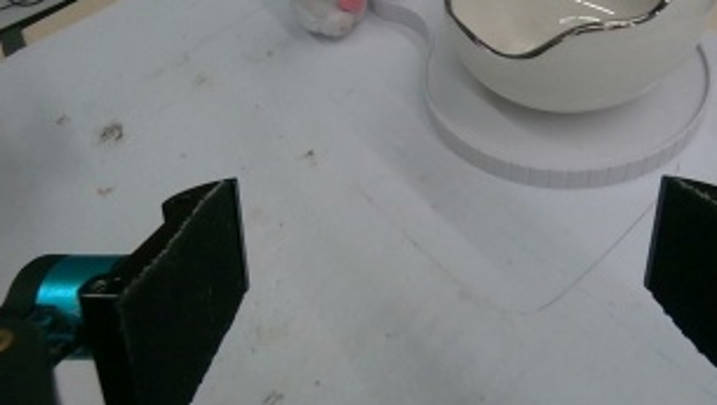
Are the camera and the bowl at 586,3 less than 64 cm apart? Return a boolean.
True

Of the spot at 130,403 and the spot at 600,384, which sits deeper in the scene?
The spot at 600,384.

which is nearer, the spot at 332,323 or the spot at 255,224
The spot at 332,323.

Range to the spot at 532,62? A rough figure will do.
About 23 cm.

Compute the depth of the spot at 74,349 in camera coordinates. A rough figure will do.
About 7 cm.

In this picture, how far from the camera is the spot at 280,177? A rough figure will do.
About 31 cm.

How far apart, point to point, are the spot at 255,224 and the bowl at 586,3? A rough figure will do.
About 23 cm.

